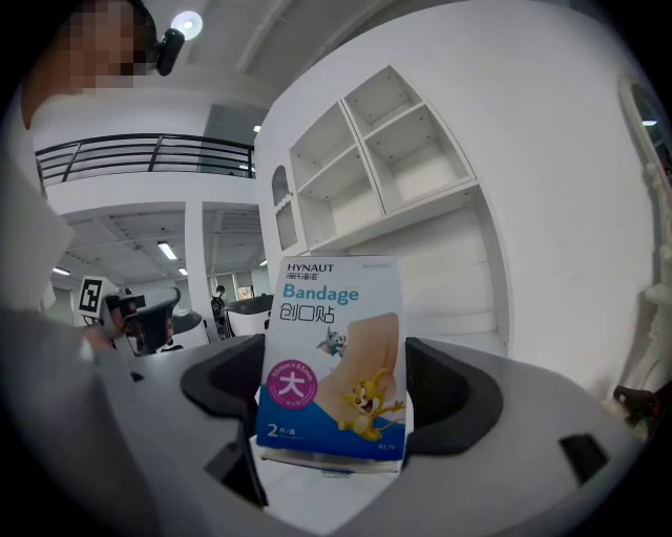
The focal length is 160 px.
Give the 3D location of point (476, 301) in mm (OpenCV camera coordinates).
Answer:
(575, 160, 507)

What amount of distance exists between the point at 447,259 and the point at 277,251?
1582 mm

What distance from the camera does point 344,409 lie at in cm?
6.2

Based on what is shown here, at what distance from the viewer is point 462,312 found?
1.791ft

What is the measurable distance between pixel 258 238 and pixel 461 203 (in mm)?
4106

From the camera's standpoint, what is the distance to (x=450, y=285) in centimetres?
58.1

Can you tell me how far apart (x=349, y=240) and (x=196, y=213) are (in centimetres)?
196.1

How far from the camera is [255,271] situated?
663.9cm

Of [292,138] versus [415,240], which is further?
[292,138]

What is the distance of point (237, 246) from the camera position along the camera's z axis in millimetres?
3889

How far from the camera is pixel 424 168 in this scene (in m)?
0.577

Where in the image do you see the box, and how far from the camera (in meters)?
(330, 367), 0.073 meters

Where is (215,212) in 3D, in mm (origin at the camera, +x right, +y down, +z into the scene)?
(-1774, -745, 1974)

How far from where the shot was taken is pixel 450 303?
58.1 cm

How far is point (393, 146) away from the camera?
0.544 m

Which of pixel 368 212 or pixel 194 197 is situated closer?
pixel 368 212

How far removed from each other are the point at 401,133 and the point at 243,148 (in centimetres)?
298.1

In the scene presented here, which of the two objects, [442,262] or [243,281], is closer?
[442,262]
